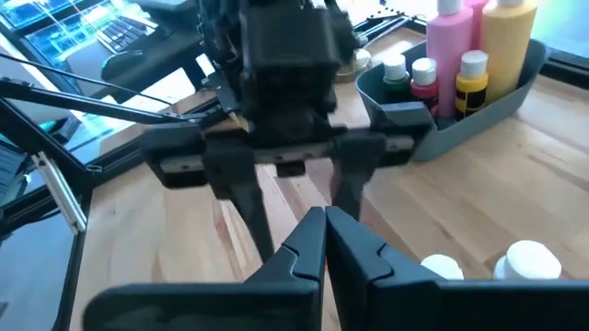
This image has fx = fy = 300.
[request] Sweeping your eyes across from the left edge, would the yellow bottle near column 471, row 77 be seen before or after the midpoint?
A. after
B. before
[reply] A
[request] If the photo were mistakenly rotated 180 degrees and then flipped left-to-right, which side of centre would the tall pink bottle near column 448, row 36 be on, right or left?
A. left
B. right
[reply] B
